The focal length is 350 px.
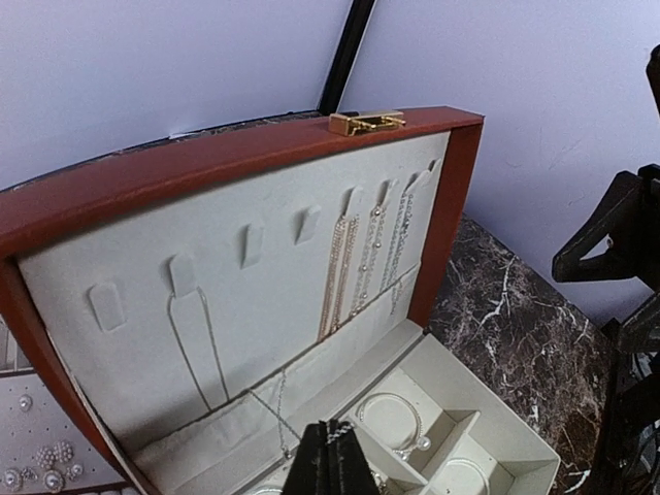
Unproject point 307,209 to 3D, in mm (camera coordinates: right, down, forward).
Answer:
(-5, -15, 132)

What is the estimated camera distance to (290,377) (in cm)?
17.8

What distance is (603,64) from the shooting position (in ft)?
1.197

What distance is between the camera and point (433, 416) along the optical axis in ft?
0.926

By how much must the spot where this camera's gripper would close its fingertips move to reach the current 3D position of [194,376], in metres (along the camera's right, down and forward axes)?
(-0.052, -0.004, 0.034)

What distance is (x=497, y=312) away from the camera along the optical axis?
406mm

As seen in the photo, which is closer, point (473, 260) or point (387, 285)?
point (387, 285)

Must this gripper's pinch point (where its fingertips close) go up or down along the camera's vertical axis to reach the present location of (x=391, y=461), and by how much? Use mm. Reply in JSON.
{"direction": "down", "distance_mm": 100}

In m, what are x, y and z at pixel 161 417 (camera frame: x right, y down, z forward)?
(-0.063, 0.067, 0.120)

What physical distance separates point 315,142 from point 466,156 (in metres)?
0.140

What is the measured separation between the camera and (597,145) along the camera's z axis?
423 millimetres

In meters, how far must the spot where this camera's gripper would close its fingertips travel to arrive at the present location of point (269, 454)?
0.109

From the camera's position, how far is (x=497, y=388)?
1.053 feet

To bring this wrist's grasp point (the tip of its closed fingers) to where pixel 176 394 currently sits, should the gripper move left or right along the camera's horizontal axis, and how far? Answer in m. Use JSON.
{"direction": "left", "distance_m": 0.059}

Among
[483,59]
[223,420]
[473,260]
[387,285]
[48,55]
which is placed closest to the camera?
[223,420]

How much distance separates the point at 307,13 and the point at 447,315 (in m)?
0.544

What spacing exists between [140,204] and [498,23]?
627mm

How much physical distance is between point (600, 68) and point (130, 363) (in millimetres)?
640

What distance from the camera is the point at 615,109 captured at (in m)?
0.381

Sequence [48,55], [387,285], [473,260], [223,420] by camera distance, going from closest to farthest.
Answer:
[223,420] < [387,285] < [48,55] < [473,260]

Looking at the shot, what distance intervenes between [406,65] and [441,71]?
0.075m

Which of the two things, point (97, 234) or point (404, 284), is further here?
point (404, 284)

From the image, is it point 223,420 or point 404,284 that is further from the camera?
point 404,284

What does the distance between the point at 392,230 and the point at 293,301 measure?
0.075 metres

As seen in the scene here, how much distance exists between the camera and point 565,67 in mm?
411

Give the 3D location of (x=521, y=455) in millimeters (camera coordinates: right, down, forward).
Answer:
(171, 176, 233)

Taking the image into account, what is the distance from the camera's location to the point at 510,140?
52.9 cm
